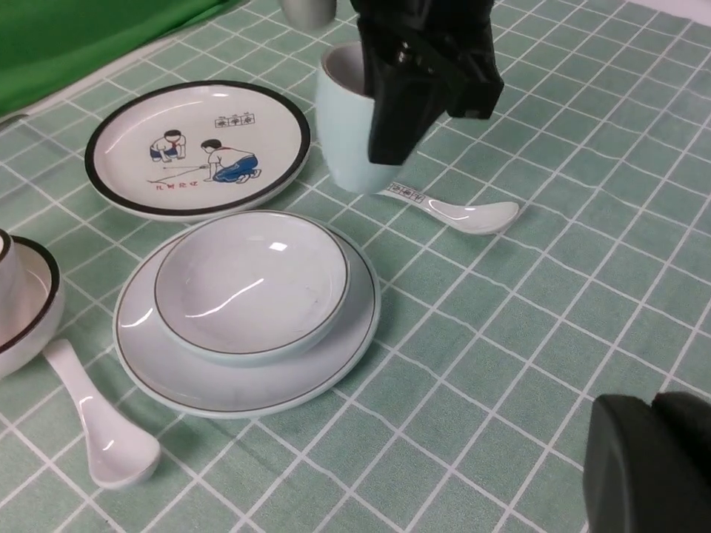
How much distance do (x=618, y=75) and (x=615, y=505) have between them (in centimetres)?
67.7

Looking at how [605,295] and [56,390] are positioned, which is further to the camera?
[605,295]

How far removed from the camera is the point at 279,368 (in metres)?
0.443

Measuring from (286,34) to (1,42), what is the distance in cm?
28.1

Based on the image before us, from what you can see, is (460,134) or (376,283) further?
(460,134)

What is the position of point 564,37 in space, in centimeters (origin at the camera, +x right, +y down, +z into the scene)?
(23.2, -25.5, 73.9)

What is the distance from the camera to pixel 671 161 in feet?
1.938

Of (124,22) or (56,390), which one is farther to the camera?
(124,22)

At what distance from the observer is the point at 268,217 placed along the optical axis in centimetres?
48.3

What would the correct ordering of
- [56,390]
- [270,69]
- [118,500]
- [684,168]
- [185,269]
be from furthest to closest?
[270,69] > [684,168] > [185,269] > [56,390] > [118,500]

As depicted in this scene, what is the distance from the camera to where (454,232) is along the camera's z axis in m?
0.536

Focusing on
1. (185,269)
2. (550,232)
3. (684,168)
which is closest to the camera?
(185,269)

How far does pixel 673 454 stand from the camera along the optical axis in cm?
9.3

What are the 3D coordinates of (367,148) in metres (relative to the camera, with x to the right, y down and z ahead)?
(0.007, -0.064, 0.360)

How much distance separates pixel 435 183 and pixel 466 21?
0.277m

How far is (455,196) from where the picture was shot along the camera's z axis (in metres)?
0.566

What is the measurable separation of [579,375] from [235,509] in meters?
0.235

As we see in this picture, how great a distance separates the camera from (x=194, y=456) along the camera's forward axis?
41.2cm

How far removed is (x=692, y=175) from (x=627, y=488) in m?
0.563

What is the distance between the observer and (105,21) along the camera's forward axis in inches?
27.60

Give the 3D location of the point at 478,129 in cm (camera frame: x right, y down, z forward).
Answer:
(11.6, -12.9, 62.9)

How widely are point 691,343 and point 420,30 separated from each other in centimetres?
30.4

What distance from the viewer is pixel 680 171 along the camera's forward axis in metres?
0.581
